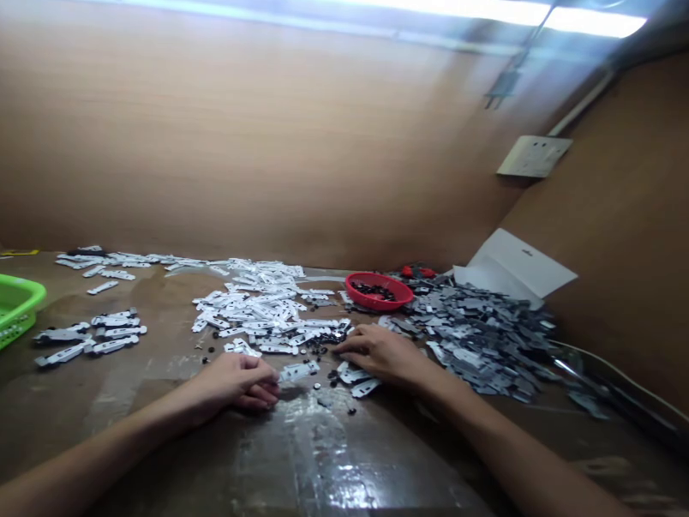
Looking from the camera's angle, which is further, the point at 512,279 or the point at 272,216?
the point at 512,279

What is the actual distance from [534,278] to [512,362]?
0.260 meters

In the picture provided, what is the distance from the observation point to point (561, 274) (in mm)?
638

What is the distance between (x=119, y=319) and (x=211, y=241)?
0.321 m

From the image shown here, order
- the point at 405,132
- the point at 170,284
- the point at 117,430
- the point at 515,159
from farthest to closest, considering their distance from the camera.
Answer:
the point at 515,159
the point at 405,132
the point at 170,284
the point at 117,430

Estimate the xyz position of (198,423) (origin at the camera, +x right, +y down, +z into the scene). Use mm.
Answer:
(-143, 223, 232)

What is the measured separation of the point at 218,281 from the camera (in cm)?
55.6

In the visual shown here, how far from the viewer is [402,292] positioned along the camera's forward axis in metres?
0.636

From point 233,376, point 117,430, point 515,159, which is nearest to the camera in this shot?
point 117,430

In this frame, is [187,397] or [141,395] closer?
[187,397]

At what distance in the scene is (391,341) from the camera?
377 millimetres

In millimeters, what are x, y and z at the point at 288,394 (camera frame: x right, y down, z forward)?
(-74, 242, 341)

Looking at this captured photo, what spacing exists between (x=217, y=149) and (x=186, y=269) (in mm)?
355

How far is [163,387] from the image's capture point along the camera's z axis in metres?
0.286

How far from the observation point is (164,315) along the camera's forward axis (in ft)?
1.348

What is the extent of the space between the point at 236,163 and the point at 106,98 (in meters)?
0.256

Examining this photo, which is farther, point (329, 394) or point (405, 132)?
point (405, 132)

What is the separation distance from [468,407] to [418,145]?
0.583 meters

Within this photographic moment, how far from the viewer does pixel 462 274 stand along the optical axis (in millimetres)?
793

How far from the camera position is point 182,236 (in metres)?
0.594

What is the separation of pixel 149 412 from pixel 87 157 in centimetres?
61.3

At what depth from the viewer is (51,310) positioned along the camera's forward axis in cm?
34.9

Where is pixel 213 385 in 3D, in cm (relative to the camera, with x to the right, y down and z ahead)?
(-12.7, 16.9, 23.5)
